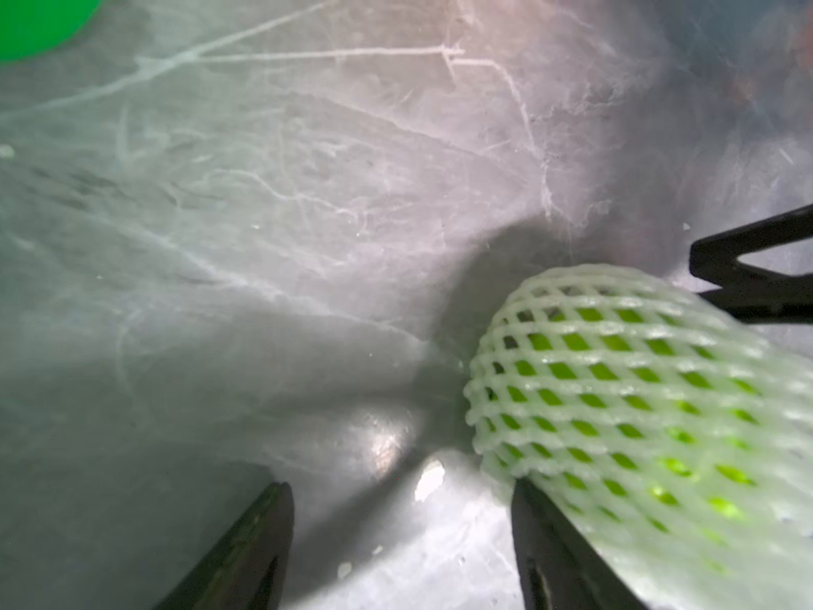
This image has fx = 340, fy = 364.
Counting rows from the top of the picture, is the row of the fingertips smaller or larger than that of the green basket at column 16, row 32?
Larger.

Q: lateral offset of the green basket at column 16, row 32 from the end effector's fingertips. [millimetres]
81 millimetres to the left.

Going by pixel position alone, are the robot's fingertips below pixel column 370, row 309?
Yes.

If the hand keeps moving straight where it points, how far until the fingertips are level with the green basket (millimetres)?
About 25 millimetres.

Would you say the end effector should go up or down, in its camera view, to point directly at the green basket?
Up.

